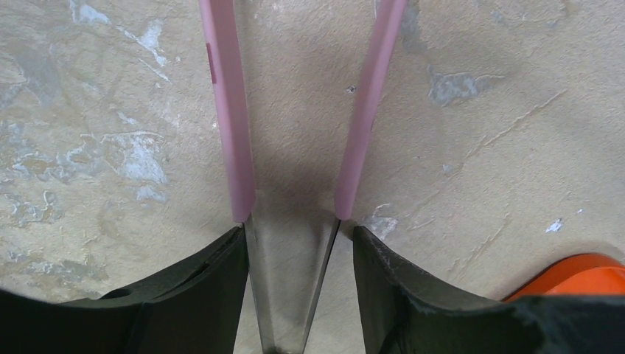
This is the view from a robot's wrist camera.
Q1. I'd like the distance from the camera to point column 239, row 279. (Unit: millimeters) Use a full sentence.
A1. The distance between the lens and point column 239, row 279 is 125 millimeters.

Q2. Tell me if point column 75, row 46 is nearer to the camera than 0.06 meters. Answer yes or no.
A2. No

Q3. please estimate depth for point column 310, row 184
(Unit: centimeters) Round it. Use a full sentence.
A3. Point column 310, row 184 sits 14 centimeters from the camera.

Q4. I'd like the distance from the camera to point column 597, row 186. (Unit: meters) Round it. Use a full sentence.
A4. From the viewpoint of this photo, point column 597, row 186 is 0.14 meters away.

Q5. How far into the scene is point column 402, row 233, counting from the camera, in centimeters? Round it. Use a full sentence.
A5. Relative to the camera, point column 402, row 233 sits at a depth of 15 centimeters.

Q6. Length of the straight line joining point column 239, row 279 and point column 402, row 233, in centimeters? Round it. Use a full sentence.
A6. Point column 402, row 233 lies at a distance from point column 239, row 279 of about 8 centimeters.

